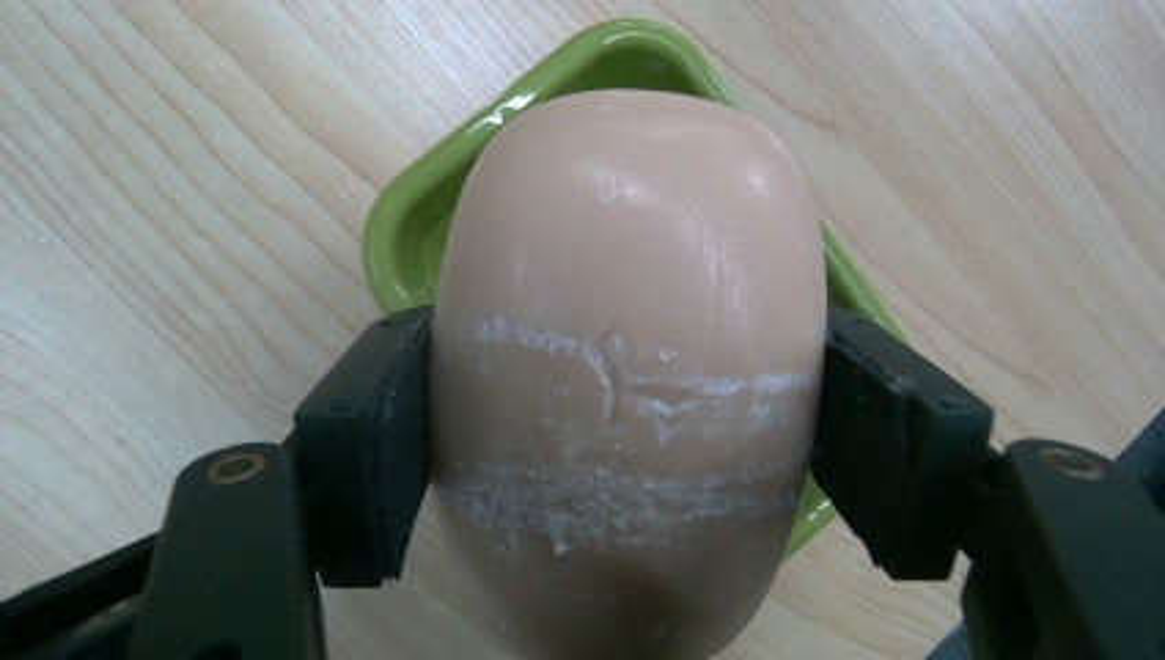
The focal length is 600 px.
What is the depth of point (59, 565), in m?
0.158
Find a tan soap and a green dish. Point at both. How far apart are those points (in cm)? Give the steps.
Tan soap: pixel (627, 323), depth ≈ 7.5 cm
Green dish: pixel (625, 53), depth ≈ 13.6 cm
Gap in the image plane ≈ 6.2 cm
Depth gap = 13.6 - 7.5 = 6.1 cm
Total distance = √(gap in the image plane² + depth gap²) = √(6.2² + 6.1²) = 8.7 cm
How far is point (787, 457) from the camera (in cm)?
8.3
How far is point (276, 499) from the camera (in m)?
0.061
